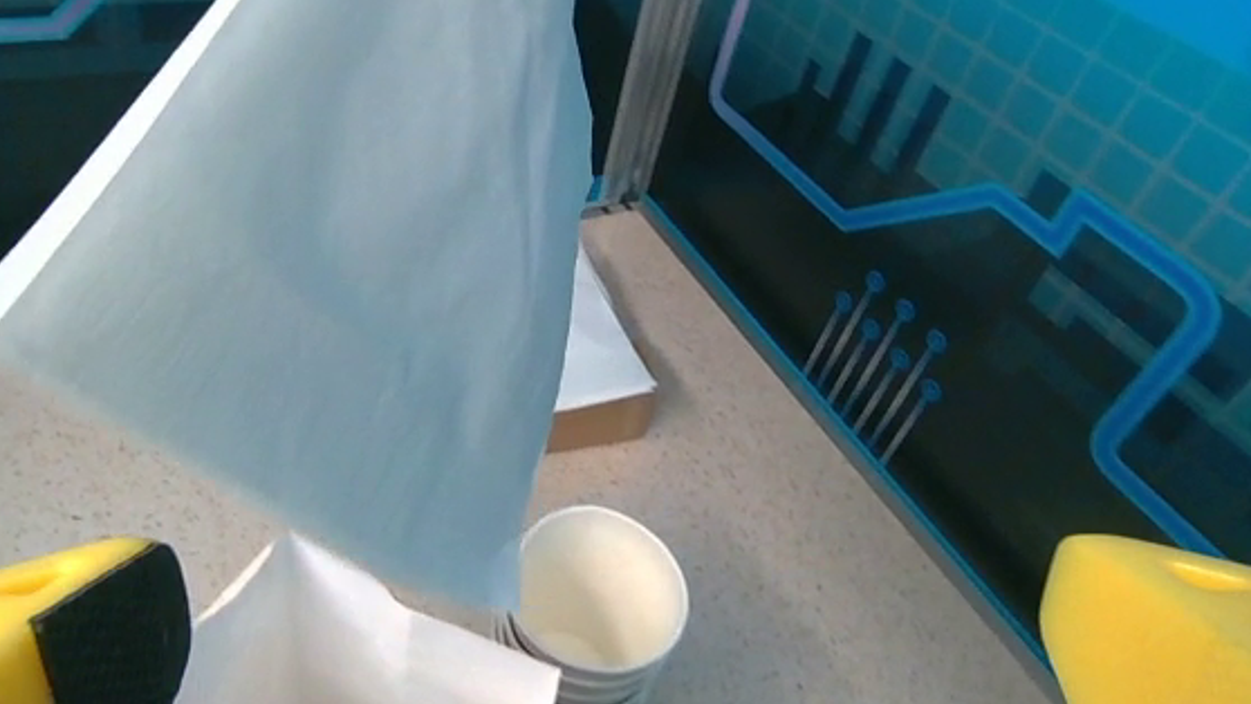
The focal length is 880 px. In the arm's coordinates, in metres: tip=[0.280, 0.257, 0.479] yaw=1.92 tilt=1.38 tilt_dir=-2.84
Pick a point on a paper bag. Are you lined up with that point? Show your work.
Paper bag: pixel (319, 682)
Going straight down, the gripper lands: below the image
Offset right in the image ≈ -0.059 m
Offset up in the image ≈ 0.132 m
Image right, in the arm's axes = (cos(yaw), sin(yaw)) = (cos(1.92), sin(1.92)) = (-0.342, 0.940)
Image up, in the arm's axes = (-sin(yaw), cos(yaw)) = (-0.940, -0.342)
Move = offset right · image right + offset up · image up = -0.059 · (-0.342, 0.940) + 0.132 · (-0.940, -0.342) = (-0.104, -0.101) m
Goal = tip + move = (0.280, 0.257) + (-0.104, -0.101) = (0.176, 0.156) m
Length of the move = √((-0.104)² + (-0.101)²) = 0.145 m
Lined up (within 0.02 m)? 0.145 ≥ 0.02, so no
